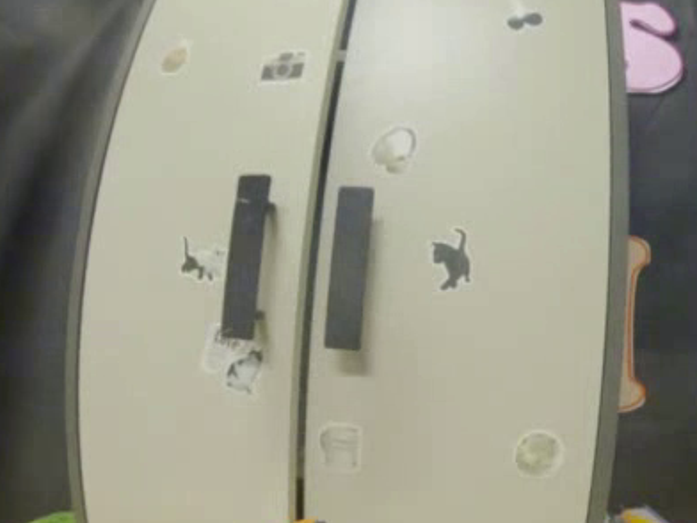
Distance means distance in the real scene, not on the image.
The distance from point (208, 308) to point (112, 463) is 22.0 cm.
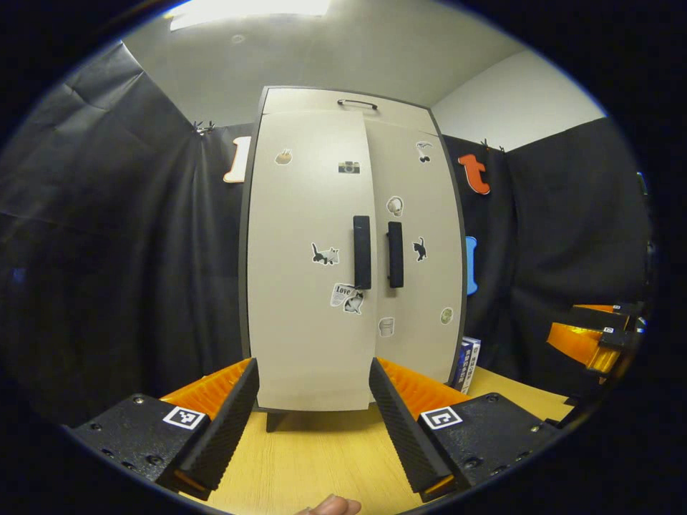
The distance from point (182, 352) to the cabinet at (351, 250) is 82.0 cm.
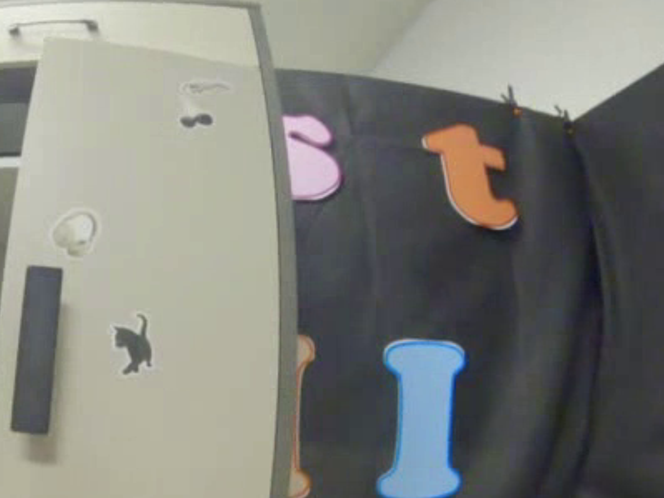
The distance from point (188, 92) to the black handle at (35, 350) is 37.1 cm.
